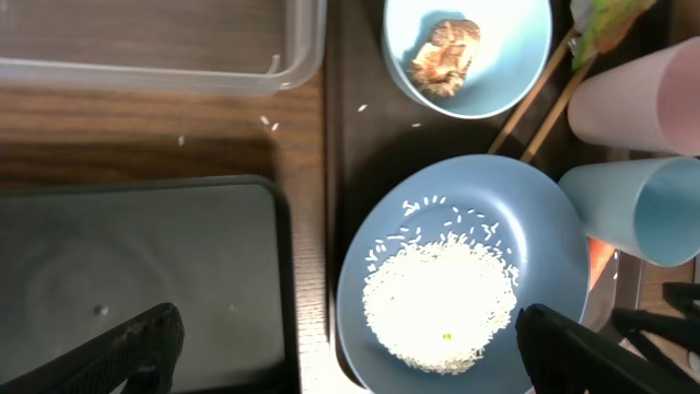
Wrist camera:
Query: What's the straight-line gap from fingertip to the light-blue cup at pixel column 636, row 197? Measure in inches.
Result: 9.2 in.
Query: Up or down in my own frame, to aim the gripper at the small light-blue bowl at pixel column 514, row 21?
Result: Up.
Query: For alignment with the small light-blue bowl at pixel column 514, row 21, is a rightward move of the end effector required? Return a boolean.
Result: True
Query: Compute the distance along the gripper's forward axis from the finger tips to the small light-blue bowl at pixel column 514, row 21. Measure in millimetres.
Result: 218 mm.
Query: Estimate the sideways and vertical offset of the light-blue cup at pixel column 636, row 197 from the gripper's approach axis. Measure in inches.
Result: Right: 7.4 in; down: 1.2 in.
